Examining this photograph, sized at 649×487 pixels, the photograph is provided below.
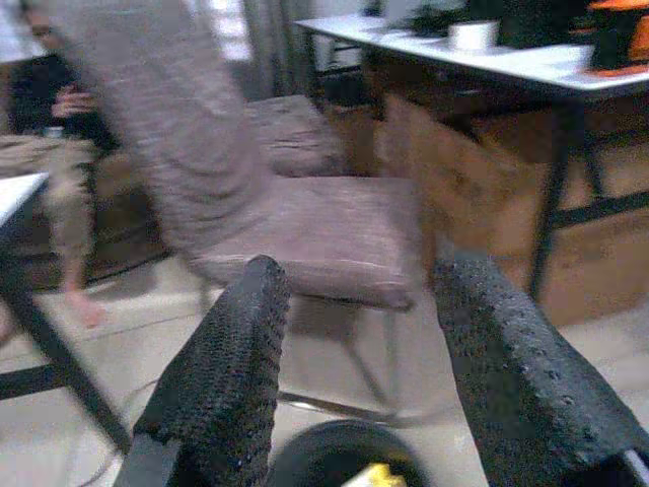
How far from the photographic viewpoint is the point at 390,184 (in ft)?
3.062

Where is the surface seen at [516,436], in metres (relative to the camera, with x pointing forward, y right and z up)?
(0.062, 0.029, -0.029)

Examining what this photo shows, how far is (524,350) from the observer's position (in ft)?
0.207

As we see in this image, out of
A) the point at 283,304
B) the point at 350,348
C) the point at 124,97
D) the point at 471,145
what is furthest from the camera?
the point at 350,348

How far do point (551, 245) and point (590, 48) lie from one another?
0.297m

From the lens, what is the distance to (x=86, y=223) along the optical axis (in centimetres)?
120.1

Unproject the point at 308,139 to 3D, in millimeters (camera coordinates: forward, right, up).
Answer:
(1222, -53, 314)

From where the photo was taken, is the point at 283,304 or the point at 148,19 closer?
the point at 283,304

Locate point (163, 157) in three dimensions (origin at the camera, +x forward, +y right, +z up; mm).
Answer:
(733, -290, 156)

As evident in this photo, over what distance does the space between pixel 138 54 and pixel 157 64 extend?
0.043 meters

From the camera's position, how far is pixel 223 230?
84.4cm

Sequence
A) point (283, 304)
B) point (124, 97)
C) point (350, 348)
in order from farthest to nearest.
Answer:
point (350, 348), point (124, 97), point (283, 304)

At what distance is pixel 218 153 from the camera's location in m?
0.870

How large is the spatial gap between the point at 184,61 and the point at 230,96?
13.0 cm

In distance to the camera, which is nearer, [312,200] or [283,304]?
[283,304]

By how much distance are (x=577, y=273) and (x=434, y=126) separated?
0.477 meters

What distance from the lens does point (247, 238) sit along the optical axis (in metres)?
0.822

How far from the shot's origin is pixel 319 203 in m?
0.906

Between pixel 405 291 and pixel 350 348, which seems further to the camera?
pixel 350 348

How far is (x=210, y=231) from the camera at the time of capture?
822 millimetres

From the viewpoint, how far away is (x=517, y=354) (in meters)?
0.063

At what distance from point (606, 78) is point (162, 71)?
2.374 feet

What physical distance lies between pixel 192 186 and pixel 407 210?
1.407 feet
